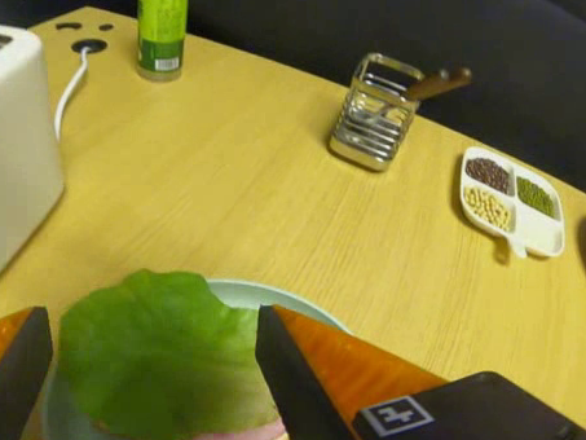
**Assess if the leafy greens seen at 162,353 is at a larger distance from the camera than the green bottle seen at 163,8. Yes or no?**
no

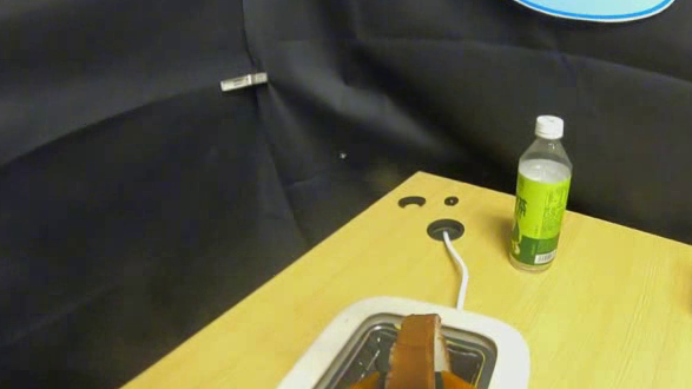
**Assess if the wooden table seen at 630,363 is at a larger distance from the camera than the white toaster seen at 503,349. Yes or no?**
yes

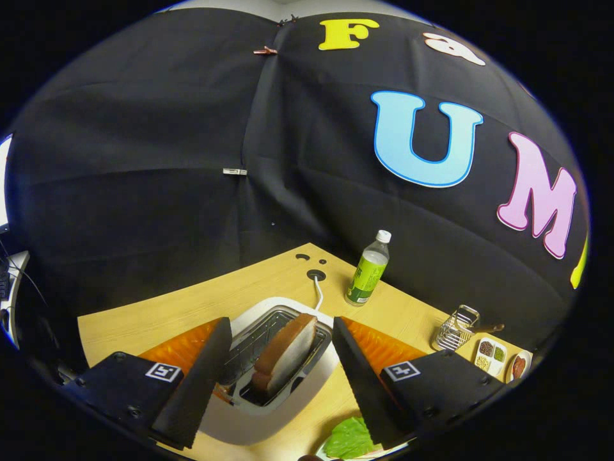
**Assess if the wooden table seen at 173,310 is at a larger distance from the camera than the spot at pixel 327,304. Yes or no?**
no

